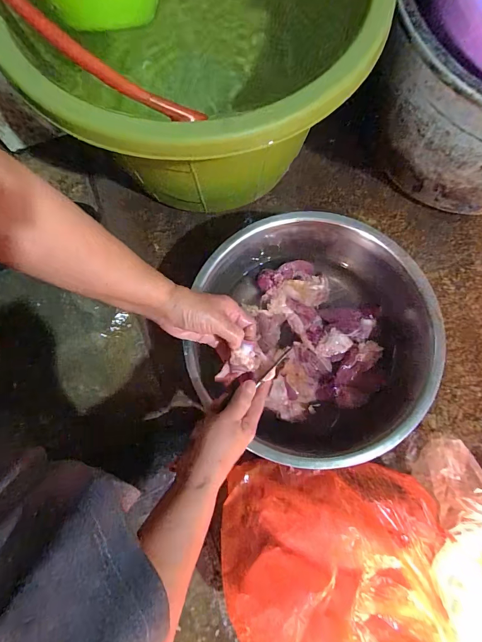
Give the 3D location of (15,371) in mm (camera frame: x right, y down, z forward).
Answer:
(-365, 83, 557)

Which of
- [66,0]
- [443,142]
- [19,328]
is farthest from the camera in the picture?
[19,328]

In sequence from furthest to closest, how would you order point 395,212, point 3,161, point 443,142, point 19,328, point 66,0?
point 395,212 > point 19,328 > point 443,142 > point 66,0 > point 3,161

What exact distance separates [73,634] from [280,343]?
1.556 feet

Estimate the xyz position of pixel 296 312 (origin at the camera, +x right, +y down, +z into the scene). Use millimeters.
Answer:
(95, -15, 590)

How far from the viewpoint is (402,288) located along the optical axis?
562 mm

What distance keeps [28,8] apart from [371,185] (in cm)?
57.9

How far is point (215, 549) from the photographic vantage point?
53.9cm

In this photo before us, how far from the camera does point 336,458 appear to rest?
1.467 ft

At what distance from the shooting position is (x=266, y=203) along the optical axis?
674 mm

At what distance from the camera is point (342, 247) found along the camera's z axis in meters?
0.585

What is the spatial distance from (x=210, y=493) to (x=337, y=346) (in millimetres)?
330

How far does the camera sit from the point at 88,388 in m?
0.565

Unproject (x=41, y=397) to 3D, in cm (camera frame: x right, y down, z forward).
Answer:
(-31.8, 12.2, 54.9)

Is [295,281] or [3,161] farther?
[295,281]

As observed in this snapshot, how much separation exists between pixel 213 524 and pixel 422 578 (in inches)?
11.91

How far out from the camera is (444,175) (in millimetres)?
563

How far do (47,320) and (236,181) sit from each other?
0.395 m

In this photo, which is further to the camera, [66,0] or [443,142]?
[443,142]

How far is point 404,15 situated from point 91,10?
37.1 centimetres

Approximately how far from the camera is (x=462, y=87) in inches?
15.91

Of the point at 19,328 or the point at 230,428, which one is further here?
the point at 19,328

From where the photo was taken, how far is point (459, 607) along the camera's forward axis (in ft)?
1.486
